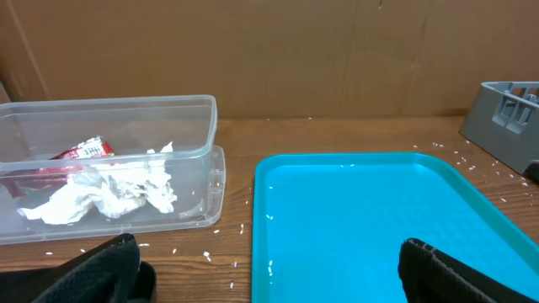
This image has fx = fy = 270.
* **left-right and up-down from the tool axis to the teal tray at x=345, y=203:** Right: 0.101m, down: 0.152m.
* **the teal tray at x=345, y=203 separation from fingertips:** 0.294m.
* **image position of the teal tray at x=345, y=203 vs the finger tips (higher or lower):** Higher.
